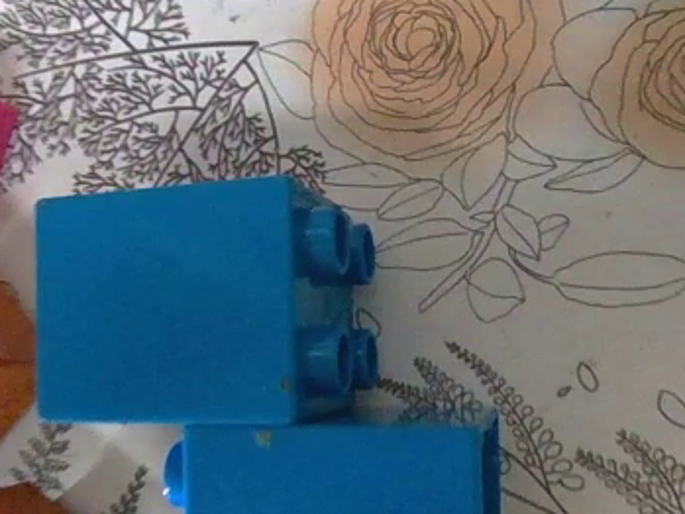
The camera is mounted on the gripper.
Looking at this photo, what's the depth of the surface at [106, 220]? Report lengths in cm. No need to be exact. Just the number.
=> 10
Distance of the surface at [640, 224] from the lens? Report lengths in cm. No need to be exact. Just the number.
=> 12
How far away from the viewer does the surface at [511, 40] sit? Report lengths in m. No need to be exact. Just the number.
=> 0.12
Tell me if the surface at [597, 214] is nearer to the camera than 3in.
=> No.
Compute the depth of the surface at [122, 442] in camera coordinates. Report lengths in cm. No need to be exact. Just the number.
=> 13
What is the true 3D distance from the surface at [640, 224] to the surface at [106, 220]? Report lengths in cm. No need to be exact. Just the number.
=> 8
